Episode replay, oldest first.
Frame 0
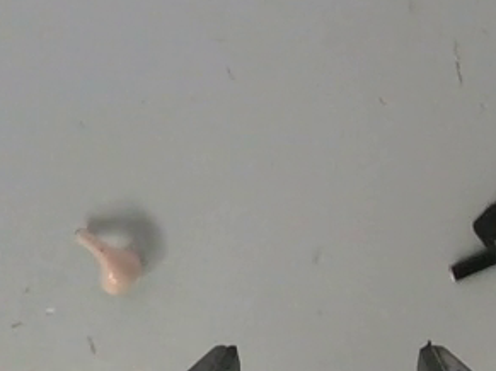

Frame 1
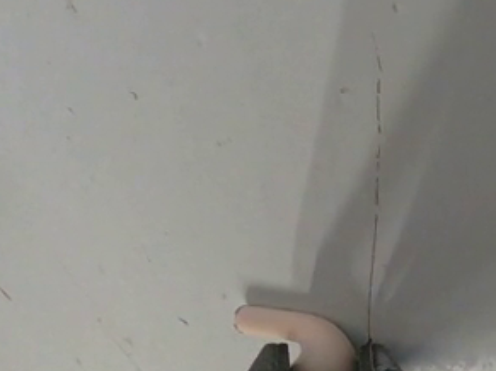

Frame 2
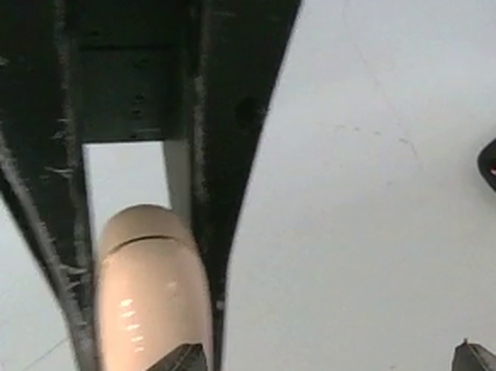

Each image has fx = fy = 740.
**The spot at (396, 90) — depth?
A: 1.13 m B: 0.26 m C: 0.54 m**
C

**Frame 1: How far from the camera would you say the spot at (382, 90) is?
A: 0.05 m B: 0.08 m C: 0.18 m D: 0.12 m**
D

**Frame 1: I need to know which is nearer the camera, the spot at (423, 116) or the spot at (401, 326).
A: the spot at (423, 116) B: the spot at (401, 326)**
A

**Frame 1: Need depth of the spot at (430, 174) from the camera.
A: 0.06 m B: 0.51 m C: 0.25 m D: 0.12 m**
D

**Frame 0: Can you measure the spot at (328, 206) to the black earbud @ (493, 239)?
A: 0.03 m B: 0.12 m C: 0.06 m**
C

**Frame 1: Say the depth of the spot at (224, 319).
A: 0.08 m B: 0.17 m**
B

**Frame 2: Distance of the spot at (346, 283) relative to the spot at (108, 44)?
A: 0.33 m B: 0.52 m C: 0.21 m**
A

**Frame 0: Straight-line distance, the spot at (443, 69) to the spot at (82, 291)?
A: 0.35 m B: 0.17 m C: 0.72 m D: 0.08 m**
B

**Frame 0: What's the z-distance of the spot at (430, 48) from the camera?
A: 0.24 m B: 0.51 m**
A

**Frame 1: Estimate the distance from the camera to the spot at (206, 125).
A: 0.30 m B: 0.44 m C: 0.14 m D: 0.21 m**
C

